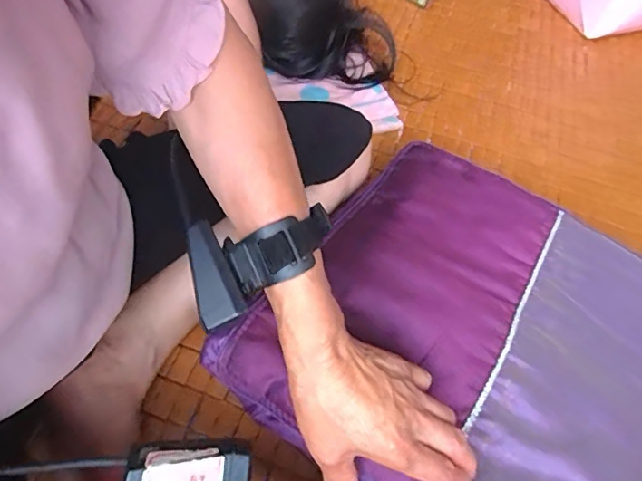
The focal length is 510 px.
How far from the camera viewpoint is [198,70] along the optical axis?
0.29m

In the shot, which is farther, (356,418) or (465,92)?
(465,92)

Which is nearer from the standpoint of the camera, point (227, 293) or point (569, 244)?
point (227, 293)

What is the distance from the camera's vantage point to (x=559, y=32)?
94.6 cm

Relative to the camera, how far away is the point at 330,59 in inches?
28.20

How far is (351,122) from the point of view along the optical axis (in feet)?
1.92

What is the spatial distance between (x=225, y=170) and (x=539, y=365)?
11.99 inches

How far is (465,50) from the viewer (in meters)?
0.87

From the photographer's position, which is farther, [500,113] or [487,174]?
[500,113]

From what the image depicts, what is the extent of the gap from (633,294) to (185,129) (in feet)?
1.43

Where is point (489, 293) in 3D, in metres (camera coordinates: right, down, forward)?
(0.147, 0.046, 0.468)

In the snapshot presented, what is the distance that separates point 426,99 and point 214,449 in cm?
63.7

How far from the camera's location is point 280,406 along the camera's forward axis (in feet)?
1.27

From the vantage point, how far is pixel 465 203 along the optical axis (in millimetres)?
529

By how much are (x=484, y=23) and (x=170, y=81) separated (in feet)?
2.63

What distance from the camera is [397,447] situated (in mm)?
325

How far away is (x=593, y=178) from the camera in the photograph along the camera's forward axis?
0.73 metres

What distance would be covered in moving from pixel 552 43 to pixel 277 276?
834 millimetres

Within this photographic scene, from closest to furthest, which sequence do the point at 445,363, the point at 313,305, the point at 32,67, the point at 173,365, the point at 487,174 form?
the point at 32,67 → the point at 313,305 → the point at 445,363 → the point at 173,365 → the point at 487,174

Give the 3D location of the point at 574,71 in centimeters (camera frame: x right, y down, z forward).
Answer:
(42.4, -28.9, 87.3)

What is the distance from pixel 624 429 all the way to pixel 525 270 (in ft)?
0.47

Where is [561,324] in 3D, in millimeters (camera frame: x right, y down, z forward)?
(207, 71, 468)

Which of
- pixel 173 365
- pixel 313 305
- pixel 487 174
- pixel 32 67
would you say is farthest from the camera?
pixel 487 174
